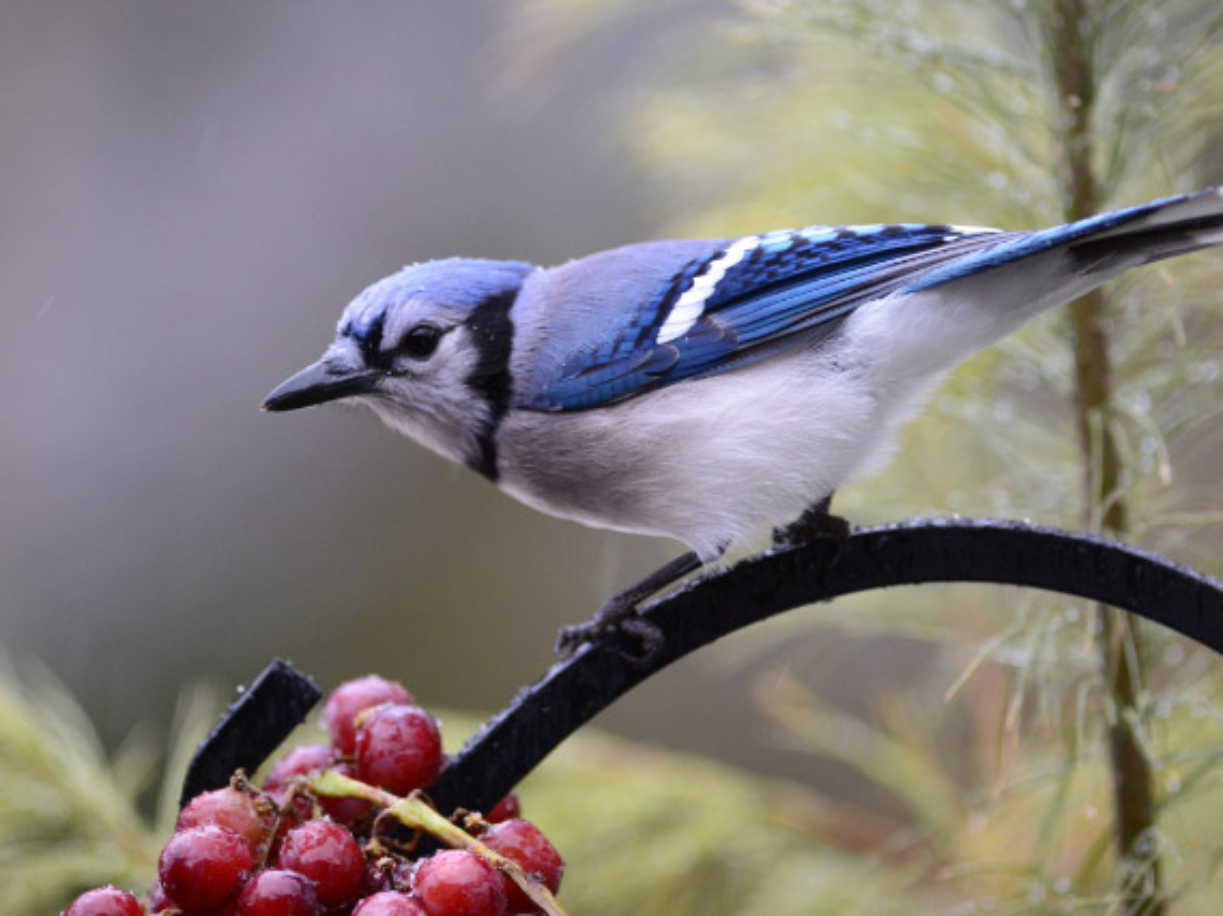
The red grape seen at column 226, row 813 length, in centimeters? Number only.
=> 1.7
Distance of the red grape seen at column 226, row 813 relative to the blue jay seen at column 729, row 362, in centimeters? Number only.
=> 19.8
